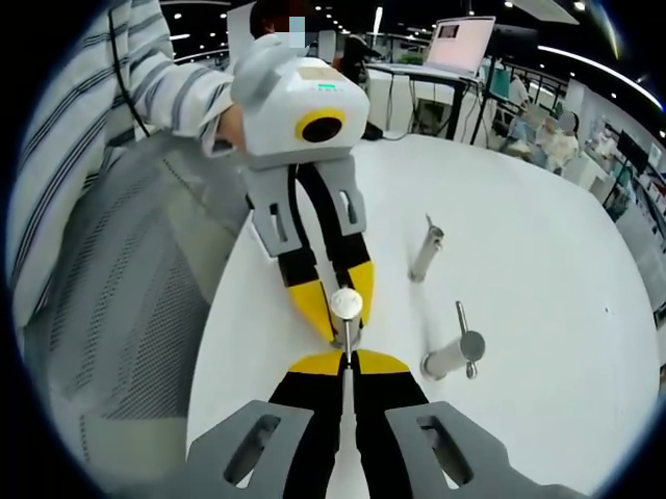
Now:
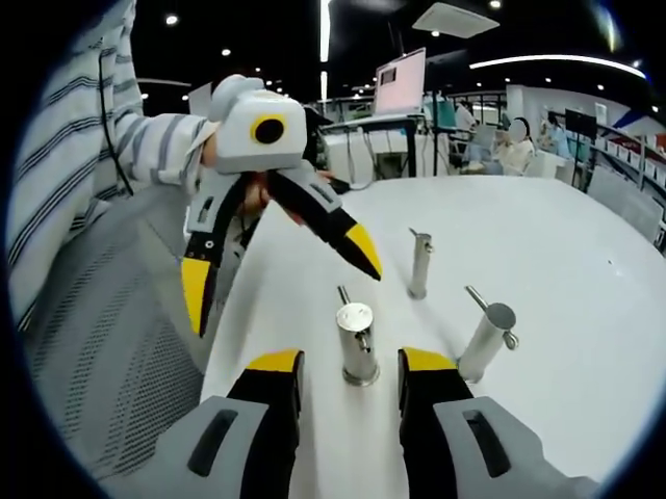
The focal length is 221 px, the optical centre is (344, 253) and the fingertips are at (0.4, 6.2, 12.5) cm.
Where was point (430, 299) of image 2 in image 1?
[425, 287]
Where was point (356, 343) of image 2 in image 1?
[343, 324]
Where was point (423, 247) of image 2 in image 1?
[432, 241]
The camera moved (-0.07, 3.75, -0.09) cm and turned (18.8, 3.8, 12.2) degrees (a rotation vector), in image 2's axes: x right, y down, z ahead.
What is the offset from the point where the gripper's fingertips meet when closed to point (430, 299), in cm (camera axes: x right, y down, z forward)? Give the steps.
Same point in image 1: (425, 287)
Lens distortion: too large to triangulate
Depth ~ 19.5 cm
Right of the camera ~ 8.2 cm
Down from the camera ~ 4.4 cm
Offset = (right, down, depth) - fingertips = (8.2, 4.4, 19.5) - (0.4, 6.2, 12.5) = (7.8, -1.8, 7.0) cm
Between the fingers? no
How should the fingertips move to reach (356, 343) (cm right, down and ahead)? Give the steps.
Same point in image 1: (343, 324)
Lens distortion: small
With the camera's turn undone = (343, 324) rotated by (-18.8, -3.8, -12.2) degrees = (353, 417)
Parallax in y = 417 - 343 = 74 px
Pixels from centre = 417 - 253 = 164 px
Depth = (focal length * move down - pixels from centre * move ahead) / parallax = (221 * 3.75 - 164 * (-0.09)) / 74 = (828.75 - (-14.76)) / 74 = 843.51 / 74 = 11.4 cm
Right of the camera ~ 0.7 cm
Down from the camera ~ 4.9 cm
Offset = (right, down, depth) - fingertips = (0.7, 4.9, 11.4) - (0.4, 6.2, 12.5) = (0.3, -1.3, -1.1) cm
Between the fingers? maybe
